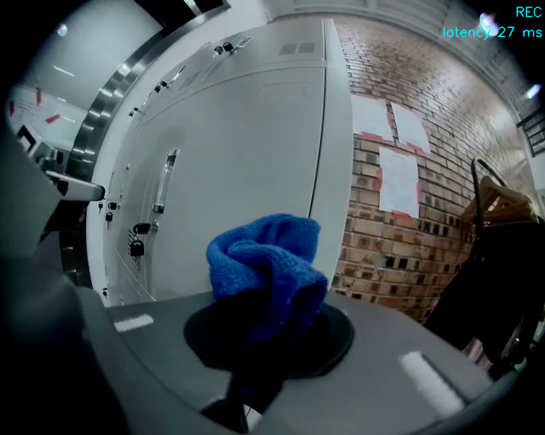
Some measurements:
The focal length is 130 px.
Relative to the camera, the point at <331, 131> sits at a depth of 11 cm.
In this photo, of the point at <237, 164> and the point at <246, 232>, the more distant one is the point at <237, 164>.
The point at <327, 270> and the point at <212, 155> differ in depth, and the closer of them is the point at <327, 270>.
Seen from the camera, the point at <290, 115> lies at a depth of 12 cm.
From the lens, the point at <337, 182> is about 10 cm away.
